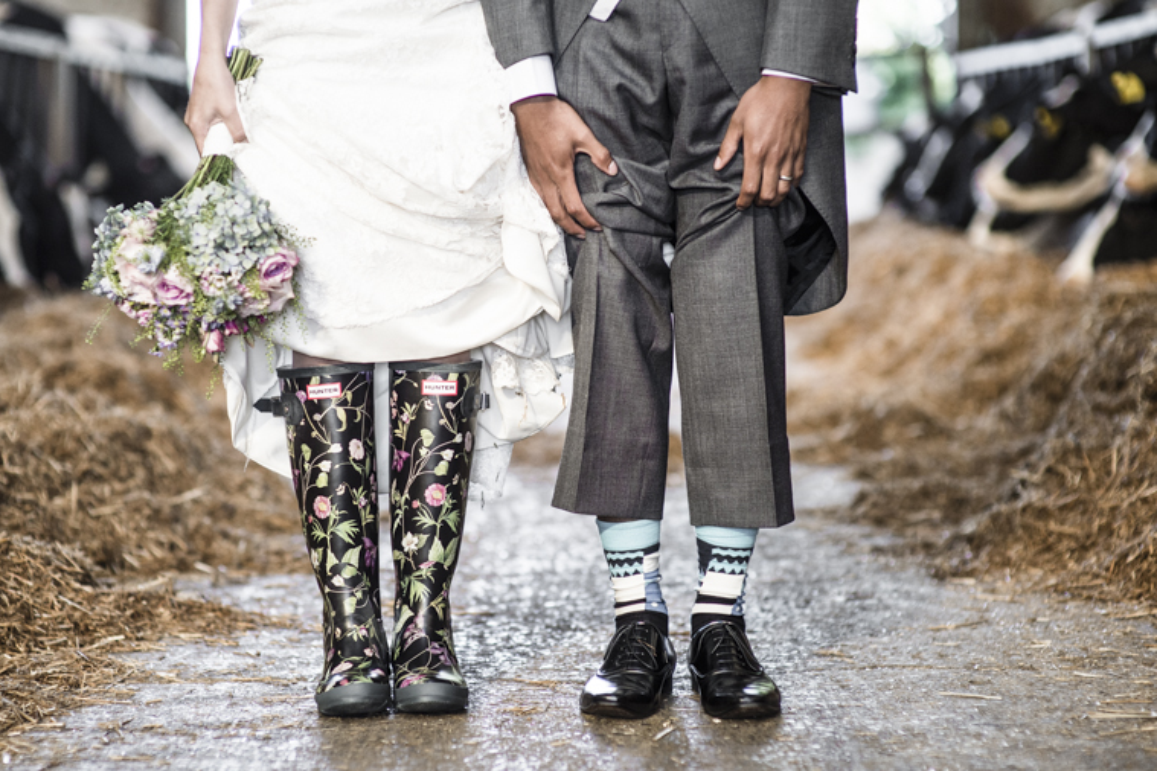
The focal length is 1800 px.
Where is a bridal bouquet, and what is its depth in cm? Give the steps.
Pixel: (198, 259)
Edges: (153, 354), (259, 61)
Span in the image = √((259 - 153)² + (354 - 61)²) = 312 px
Actual span ≈ 34.7 cm
Distance from the camera = focal length · actual span / span in the image = 1800 · 34.7 / 312 = 200.2 cm
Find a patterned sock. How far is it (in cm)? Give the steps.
Pixel: (634, 570)
Edges: (624, 521), (663, 634)
Span in the image = √((663 - 624)² + (634 - 521)²) = 120 px
Actual span ≈ 14.2 cm
Distance from the camera = focal length · actual span / span in the image = 1800 · 14.2 / 120 = 213.0 cm
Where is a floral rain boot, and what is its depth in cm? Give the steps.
Pixel: (340, 524)
Edges: (322, 366), (362, 713)
Span in the image = √((362 - 322)² + (713 - 366)²) = 349 px
Actual span ≈ 40.3 cm
Distance from the camera = focal length · actual span / span in the image = 1800 · 40.3 / 349 = 207.9 cm
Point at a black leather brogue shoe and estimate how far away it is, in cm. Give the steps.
Pixel: (631, 674)
Edges: (602, 715), (660, 633)
Span in the image = √((660 - 602)² + (715 - 633)²) = 100 px
Actual span ≈ 11.3 cm
Distance from the camera = focal length · actual span / span in the image = 1800 · 11.3 / 100 = 203.4 cm
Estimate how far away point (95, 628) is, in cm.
231.2
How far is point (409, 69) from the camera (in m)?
2.077
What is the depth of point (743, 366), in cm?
207.5
